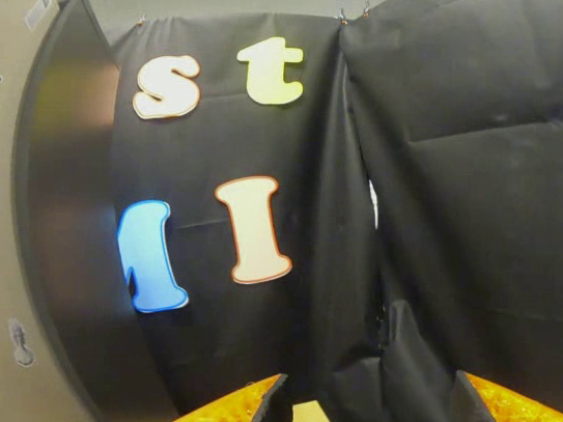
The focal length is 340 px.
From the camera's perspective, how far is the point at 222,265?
789 millimetres

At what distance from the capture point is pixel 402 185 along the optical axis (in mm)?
690

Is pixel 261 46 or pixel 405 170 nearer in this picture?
pixel 405 170

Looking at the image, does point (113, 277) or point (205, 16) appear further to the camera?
point (205, 16)

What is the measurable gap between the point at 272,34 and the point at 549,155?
0.837 metres

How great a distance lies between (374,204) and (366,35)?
0.559 metres

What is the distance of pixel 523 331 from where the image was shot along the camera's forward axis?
0.406 m

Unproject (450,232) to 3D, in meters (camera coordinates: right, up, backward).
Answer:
(0.314, -0.043, -0.562)

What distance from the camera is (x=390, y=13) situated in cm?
71.3

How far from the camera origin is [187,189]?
0.781 meters

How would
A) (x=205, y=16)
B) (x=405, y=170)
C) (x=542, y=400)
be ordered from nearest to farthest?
(x=542, y=400)
(x=405, y=170)
(x=205, y=16)

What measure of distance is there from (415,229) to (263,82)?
1.958ft

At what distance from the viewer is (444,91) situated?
1.839 feet

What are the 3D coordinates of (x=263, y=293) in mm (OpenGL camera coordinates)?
(-50, -233, -813)

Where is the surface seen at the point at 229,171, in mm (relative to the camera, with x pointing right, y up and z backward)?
(-131, 110, -815)

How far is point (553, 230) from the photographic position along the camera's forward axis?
1.208 feet

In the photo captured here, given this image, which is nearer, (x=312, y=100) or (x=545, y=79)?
(x=545, y=79)

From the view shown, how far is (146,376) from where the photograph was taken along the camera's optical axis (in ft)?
1.592

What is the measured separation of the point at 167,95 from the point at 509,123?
0.768 metres

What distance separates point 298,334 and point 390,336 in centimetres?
24.6

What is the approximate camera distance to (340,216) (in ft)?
2.813

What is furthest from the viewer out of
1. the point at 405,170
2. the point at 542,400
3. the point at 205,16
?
the point at 205,16

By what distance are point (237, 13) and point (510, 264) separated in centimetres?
103.5
